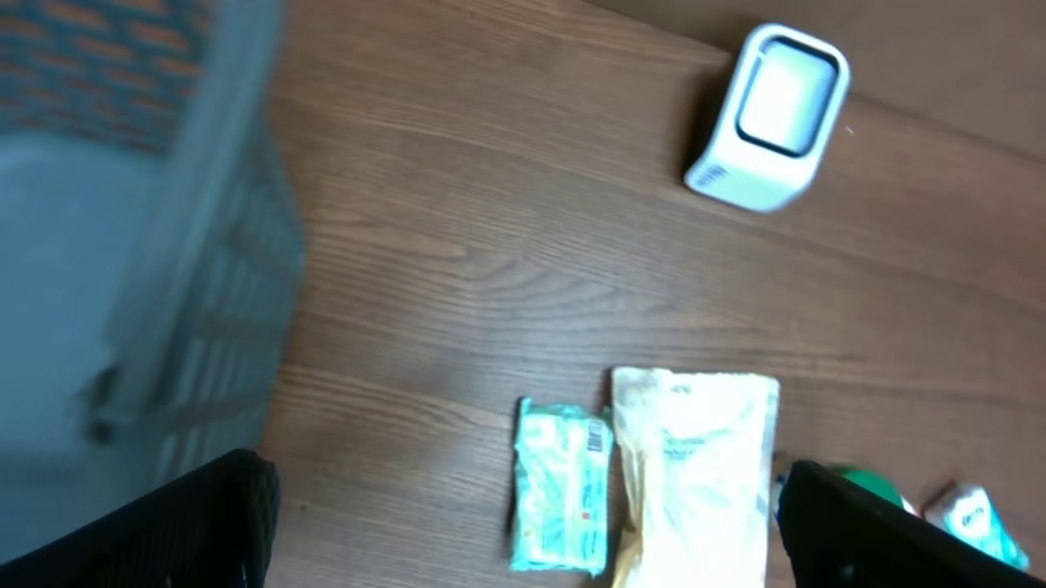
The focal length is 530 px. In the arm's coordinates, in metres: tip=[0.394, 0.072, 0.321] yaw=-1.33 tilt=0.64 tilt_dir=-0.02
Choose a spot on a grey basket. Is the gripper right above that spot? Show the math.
Grey basket: at (154, 239)
Where the gripper would land: (442, 405)
Error right in the picture ≈ -0.087 m
Error up in the picture ≈ 0.053 m
Picture right, in the arm's axes = (cos(yaw), sin(yaw)) = (cos(-1.33), sin(-1.33)) = (0.238, -0.971)
Picture up, in the arm's axes = (-sin(yaw), cos(yaw)) = (0.971, 0.238)
Move = error right × picture right + error up × picture up = -0.087 × (0.238, -0.971) + 0.053 × (0.971, 0.238) = (0.031, 0.097) m
Target = tip + move = (0.394, 0.072) + (0.031, 0.097) = (0.425, 0.169) m
Distance to move = √(0.031² + 0.097²) = 0.102 m
Lined up (within 0.02 m)? 0.102 ≥ 0.02, so no
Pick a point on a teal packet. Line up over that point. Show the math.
Teal packet: at (564, 438)
Where the gripper would land: (442, 405)
Error right in the picture ≈ 0.092 m
Error up in the picture ≈ -0.024 m
Picture right, in the arm's axes = (cos(yaw), sin(yaw)) = (cos(-1.33), sin(-1.33)) = (0.238, -0.971)
Picture up, in the arm's axes = (-sin(yaw), cos(yaw)) = (0.971, 0.238)
Move = error right × picture right + error up × picture up = 0.092 × (0.238, -0.971) + (-0.024) × (0.971, 0.238) = (-0.001, -0.095) m
Target = tip + move = (0.394, 0.072) + (-0.001, -0.095) = (0.393, -0.023) m
Distance to move = √((-0.001)² + (-0.095)²) = 0.095 m
Lined up before the move (within 0.02 m)? 0.095 ≥ 0.02, so no
